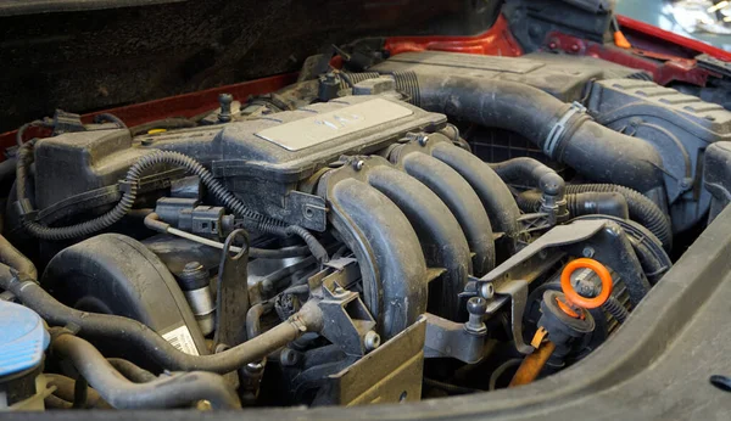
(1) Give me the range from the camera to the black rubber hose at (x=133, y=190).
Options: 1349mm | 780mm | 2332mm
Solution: 1349mm
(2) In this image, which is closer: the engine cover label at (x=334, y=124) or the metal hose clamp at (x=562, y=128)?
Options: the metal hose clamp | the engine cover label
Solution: the engine cover label
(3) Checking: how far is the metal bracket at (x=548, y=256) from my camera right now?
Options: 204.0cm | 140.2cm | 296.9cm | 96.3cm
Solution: 140.2cm
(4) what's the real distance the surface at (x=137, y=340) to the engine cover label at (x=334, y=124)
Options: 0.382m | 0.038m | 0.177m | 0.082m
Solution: 0.382m
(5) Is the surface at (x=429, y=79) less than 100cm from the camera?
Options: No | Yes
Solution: No
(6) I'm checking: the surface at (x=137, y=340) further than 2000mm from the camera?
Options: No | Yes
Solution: No
